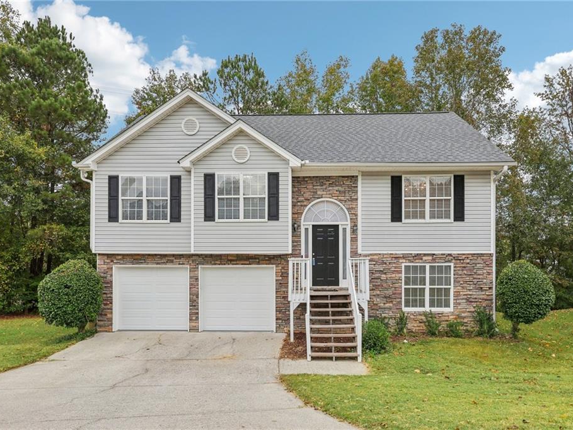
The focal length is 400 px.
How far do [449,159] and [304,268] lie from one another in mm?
5435

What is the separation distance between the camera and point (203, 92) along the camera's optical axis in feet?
84.2

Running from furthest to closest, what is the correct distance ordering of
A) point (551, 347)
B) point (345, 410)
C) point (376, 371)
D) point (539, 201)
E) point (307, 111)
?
1. point (307, 111)
2. point (539, 201)
3. point (551, 347)
4. point (376, 371)
5. point (345, 410)

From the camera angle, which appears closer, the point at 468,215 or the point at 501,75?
the point at 468,215

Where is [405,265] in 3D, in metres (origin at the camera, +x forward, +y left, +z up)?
(12.06, -3.64, -1.56)

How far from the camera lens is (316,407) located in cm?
653

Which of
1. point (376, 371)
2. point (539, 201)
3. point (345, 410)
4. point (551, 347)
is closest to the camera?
point (345, 410)

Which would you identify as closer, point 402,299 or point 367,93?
point 402,299

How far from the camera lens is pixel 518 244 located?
2088cm

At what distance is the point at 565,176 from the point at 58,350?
77.6 ft

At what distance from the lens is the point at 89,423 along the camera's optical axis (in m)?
6.13

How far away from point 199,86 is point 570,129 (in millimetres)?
22842

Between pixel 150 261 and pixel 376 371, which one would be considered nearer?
pixel 376 371

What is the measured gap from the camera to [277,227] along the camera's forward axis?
11722 millimetres

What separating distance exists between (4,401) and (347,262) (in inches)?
337

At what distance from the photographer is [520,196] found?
20.3 meters

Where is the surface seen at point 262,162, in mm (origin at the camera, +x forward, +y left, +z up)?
(11757, 706, 1561)

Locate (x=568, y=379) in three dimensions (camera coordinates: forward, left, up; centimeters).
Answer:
(809, -588, -343)

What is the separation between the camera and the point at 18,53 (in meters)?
18.4

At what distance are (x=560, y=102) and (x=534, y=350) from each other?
18902 mm

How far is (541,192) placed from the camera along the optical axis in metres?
20.8

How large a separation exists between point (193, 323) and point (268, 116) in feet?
28.0

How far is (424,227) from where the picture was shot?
1202cm
